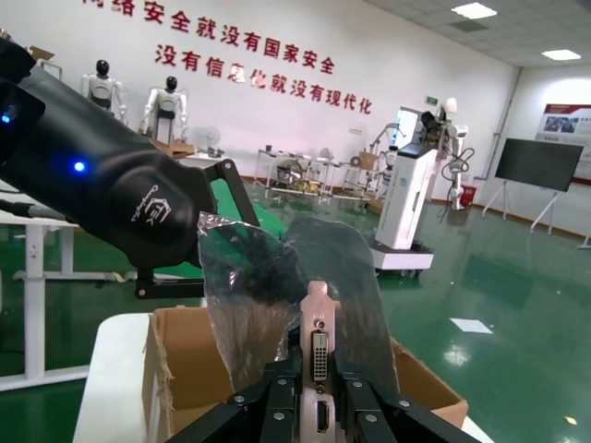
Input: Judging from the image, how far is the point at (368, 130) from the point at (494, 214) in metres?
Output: 3.68 meters
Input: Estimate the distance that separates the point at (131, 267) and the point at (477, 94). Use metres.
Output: 7.81 meters
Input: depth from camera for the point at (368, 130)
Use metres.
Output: 6.90 meters
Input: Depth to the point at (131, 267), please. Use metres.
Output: 2.55 meters
